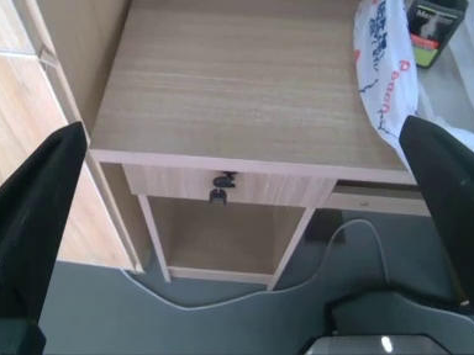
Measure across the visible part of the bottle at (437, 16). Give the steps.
True size ≈ 6.4 cm
Opposite edges: (412, 2), (457, 27)
Size in the image = √((457 − 412)² + (27 − 2)²) = 51 px
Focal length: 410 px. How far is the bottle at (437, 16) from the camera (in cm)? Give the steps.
Distance = focal length × true size / size in the image = 410 × 6.4 / 51 = 51.5 cm
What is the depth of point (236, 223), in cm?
107.8
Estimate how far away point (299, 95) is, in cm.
54.5
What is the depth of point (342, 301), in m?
1.079
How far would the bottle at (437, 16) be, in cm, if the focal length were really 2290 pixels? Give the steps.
Distance = focal length × true size / size in the image = 2290 × 6.4 / 51 = 287.4 cm
